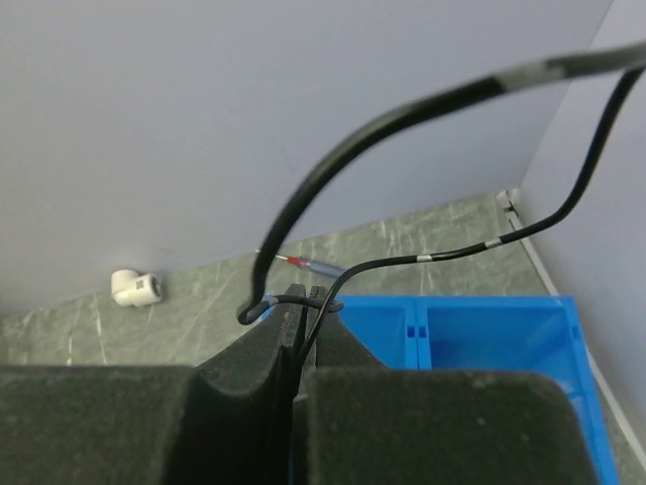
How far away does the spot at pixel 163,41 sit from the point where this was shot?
The spot at pixel 163,41 sits about 12.9 inches away.

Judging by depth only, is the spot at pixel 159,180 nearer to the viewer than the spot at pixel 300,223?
yes

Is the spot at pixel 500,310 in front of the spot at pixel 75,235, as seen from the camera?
yes

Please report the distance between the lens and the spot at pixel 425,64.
15.7 inches from the camera.

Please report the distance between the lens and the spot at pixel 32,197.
17.0 inches, roughly.

